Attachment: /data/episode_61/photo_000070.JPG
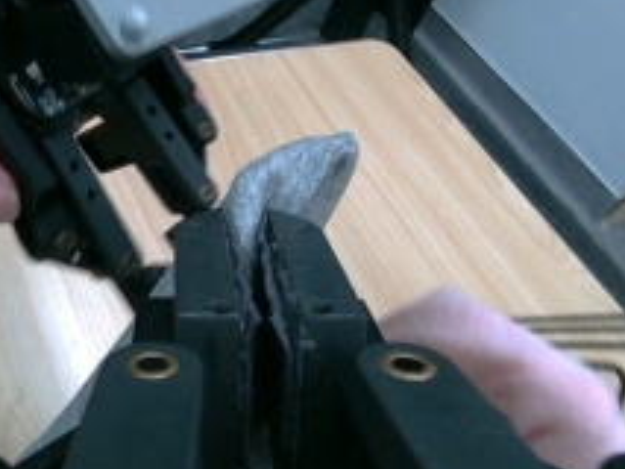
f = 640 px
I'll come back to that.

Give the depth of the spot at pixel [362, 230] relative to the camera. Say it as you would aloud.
Twenty-one inches.
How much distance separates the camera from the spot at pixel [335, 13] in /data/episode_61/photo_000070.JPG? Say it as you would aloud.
Sixty-five inches.
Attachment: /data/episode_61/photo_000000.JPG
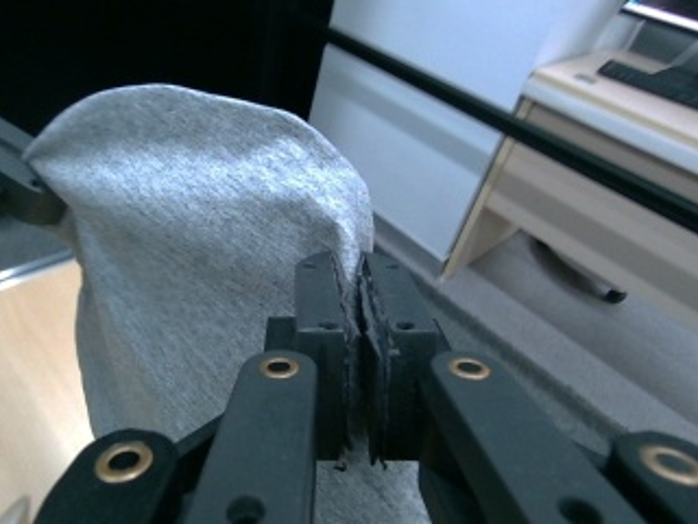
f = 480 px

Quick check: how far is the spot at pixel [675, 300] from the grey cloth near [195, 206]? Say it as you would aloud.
Fifty-six inches.
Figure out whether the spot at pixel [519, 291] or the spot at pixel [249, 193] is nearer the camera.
The spot at pixel [249, 193].
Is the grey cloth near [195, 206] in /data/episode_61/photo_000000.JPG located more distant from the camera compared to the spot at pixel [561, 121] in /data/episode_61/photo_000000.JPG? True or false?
False.
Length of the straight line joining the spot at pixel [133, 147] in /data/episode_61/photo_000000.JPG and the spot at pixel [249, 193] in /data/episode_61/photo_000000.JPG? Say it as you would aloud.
Two inches.
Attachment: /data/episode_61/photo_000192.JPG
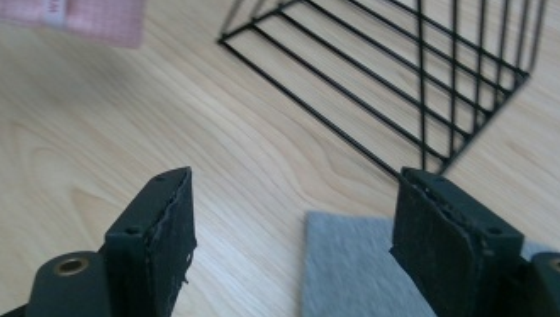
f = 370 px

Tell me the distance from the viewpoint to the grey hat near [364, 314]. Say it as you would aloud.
Seven inches.
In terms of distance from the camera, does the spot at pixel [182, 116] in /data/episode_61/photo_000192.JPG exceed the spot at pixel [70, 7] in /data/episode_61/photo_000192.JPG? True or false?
True.
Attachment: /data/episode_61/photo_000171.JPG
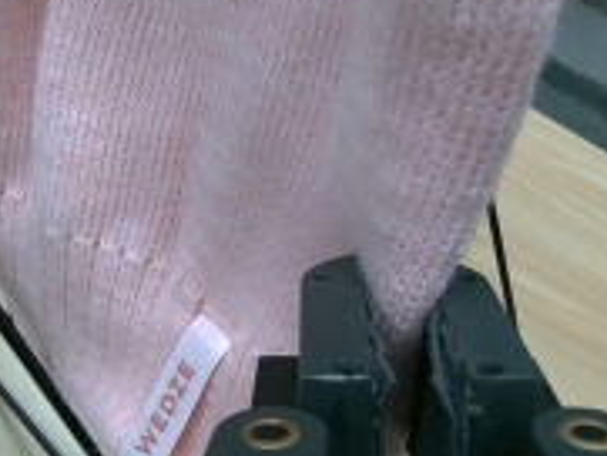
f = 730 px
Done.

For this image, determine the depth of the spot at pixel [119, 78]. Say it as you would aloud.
Six inches.
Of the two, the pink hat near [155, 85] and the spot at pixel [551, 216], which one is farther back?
The spot at pixel [551, 216].
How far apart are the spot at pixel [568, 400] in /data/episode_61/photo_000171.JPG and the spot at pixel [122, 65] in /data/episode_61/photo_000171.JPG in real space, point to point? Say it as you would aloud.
Ten inches.
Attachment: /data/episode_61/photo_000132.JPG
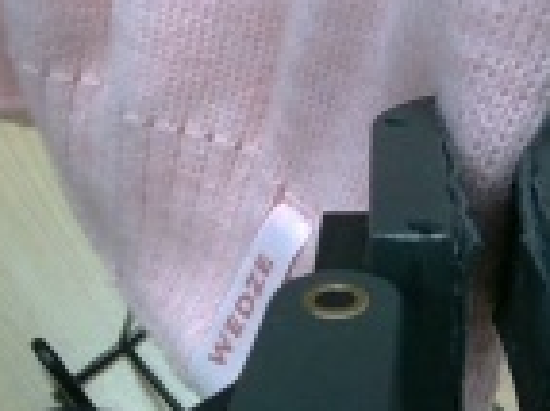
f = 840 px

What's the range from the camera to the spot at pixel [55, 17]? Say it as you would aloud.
Seven inches.
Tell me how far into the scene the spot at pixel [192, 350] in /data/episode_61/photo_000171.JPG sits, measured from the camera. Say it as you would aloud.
Six inches.
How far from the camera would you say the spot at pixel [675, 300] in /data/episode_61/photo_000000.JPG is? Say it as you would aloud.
Forty-nine inches.
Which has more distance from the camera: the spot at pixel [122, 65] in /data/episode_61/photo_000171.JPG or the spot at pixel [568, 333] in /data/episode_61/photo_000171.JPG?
The spot at pixel [568, 333] in /data/episode_61/photo_000171.JPG.
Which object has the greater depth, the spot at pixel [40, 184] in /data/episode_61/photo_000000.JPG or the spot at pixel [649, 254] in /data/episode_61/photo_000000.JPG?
The spot at pixel [649, 254] in /data/episode_61/photo_000000.JPG.
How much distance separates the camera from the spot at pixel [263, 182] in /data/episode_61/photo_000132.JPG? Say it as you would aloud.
Seven inches.
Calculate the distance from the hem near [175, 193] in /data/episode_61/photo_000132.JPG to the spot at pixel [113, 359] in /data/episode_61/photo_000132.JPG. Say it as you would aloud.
Nine inches.
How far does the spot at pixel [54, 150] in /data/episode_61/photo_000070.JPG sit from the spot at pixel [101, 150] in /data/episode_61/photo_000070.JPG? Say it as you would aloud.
Two inches.
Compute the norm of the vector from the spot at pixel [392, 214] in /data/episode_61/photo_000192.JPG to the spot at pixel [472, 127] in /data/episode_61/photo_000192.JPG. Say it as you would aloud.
Four inches.
